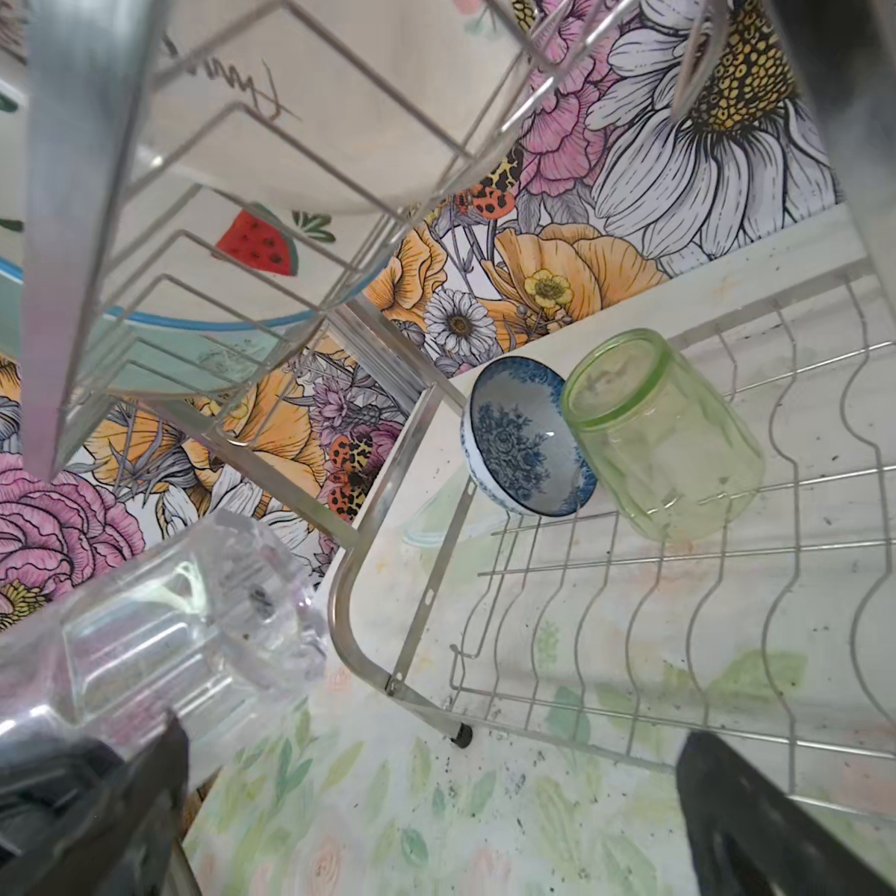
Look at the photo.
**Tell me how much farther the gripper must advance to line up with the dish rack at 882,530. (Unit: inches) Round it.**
6 in

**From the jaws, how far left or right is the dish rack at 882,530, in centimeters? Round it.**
Right: 24 cm

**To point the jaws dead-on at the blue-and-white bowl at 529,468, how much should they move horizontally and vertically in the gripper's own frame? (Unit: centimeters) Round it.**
Right: 8 cm, down: 9 cm

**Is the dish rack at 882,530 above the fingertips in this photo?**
Yes

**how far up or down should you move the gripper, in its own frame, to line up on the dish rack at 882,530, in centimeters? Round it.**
Down: 6 cm

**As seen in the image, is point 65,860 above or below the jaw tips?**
Below

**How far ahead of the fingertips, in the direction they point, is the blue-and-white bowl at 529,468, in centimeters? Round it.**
31 cm

